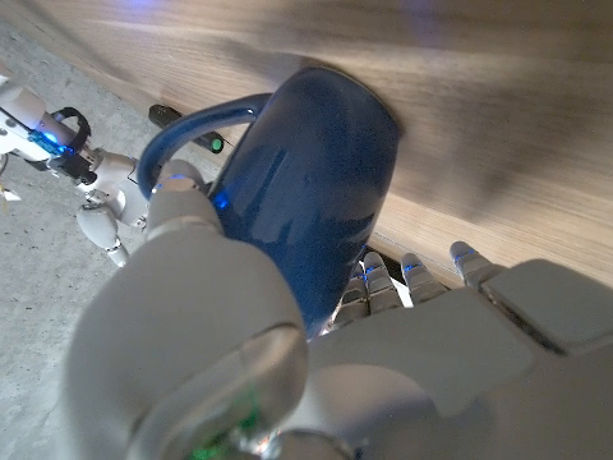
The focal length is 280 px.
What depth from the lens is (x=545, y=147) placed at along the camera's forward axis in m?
0.091

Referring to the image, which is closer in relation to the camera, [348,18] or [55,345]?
[348,18]

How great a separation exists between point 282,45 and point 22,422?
49.75 inches

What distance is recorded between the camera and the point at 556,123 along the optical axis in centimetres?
8.0

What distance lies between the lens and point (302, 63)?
136mm

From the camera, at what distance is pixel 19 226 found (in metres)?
0.749

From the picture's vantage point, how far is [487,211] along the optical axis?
15.7 centimetres

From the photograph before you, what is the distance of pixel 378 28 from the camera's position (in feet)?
0.301

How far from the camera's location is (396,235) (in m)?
0.372

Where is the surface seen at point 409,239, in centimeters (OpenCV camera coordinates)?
(13.3, 1.2, 35.1)

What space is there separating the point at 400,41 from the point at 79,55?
0.633m

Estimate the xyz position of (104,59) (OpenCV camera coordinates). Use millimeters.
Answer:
(-268, -209, 425)

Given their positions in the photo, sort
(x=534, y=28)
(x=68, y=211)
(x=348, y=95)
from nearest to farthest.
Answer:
(x=534, y=28)
(x=348, y=95)
(x=68, y=211)

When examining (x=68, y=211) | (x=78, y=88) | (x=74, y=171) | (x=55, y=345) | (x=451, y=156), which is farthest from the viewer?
(x=55, y=345)

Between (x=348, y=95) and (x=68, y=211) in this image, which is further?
(x=68, y=211)

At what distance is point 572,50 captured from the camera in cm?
6.2

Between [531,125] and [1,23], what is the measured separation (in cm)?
90.9

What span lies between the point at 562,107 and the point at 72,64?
894 millimetres

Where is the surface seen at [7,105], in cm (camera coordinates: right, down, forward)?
(-31.0, -11.8, 34.1)

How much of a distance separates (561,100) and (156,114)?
0.521 metres

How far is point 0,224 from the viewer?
724 millimetres

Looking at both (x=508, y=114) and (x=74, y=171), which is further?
(x=74, y=171)

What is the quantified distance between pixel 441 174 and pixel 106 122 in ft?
2.898
